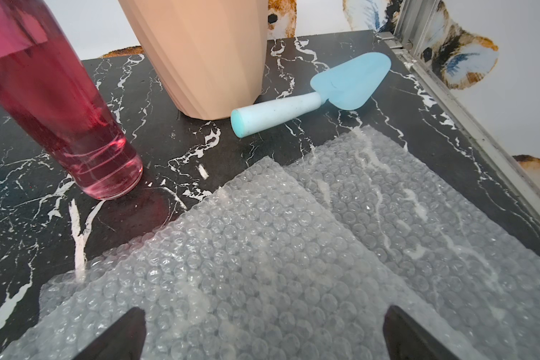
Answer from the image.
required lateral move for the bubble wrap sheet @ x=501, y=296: right
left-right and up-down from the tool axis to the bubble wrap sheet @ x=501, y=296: right: 14.7 cm, down: 4.0 cm
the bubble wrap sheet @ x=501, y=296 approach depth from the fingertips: 4.4 cm
